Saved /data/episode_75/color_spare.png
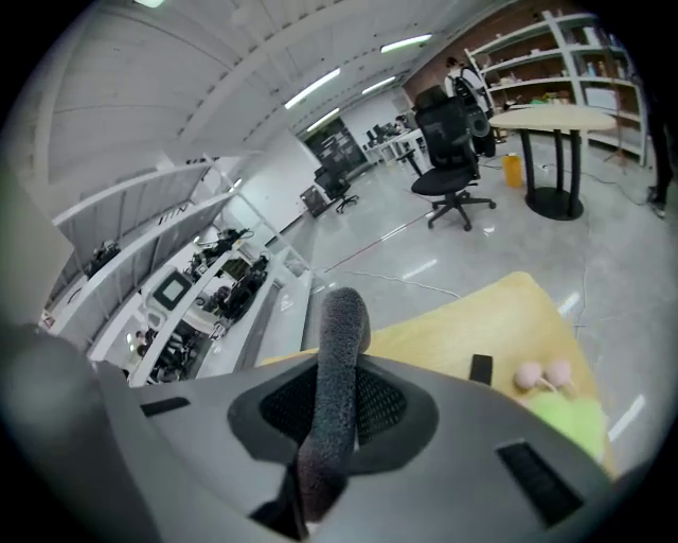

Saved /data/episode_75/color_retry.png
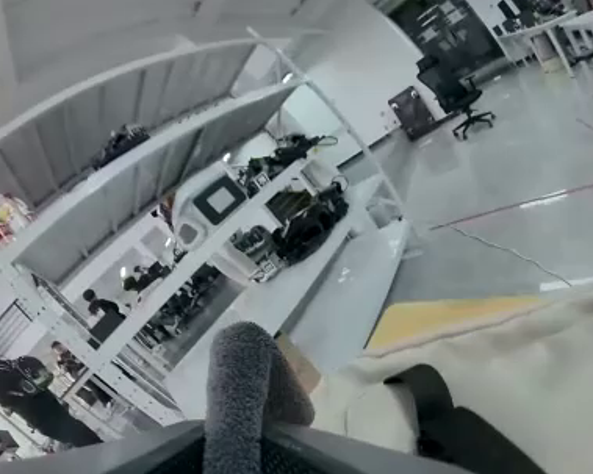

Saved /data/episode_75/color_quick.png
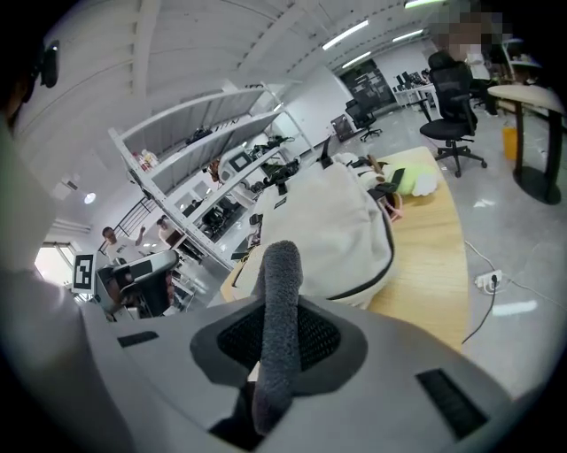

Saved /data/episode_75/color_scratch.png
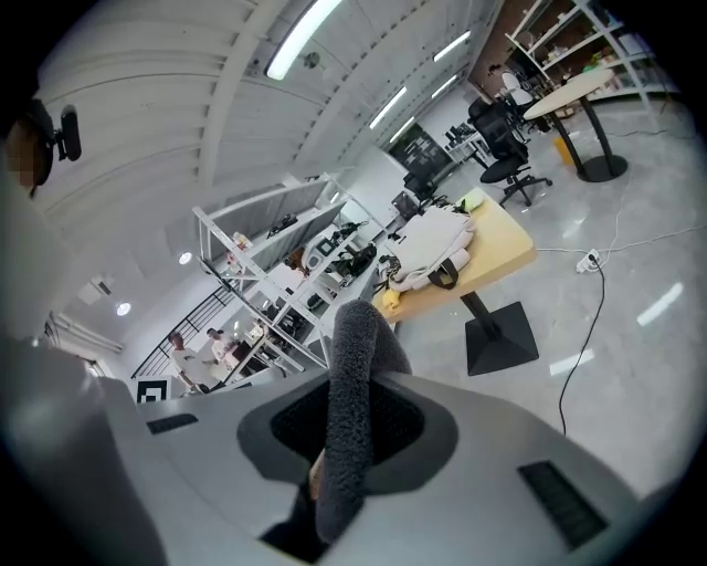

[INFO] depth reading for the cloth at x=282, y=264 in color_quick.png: 0.1 meters
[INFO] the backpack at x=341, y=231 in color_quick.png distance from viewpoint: 0.2 meters
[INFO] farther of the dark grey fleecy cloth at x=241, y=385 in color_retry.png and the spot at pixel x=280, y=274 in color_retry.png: the spot at pixel x=280, y=274 in color_retry.png
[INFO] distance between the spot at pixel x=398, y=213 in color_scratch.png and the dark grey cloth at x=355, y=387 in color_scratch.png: 6.2 meters
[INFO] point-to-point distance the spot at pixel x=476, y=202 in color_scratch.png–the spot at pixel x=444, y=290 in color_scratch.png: 0.4 meters
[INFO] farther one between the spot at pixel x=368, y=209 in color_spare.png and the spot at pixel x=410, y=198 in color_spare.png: the spot at pixel x=368, y=209 in color_spare.png
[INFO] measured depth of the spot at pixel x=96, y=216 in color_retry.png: 0.8 meters
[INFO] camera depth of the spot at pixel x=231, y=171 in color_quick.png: 1.2 meters
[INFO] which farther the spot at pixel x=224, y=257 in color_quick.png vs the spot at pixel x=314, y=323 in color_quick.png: the spot at pixel x=224, y=257 in color_quick.png
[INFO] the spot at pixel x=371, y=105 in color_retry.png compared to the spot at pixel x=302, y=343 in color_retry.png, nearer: the spot at pixel x=302, y=343 in color_retry.png
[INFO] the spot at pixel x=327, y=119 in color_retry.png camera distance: 5.1 meters
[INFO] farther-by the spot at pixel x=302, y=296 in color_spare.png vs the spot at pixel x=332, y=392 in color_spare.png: 1.7 meters
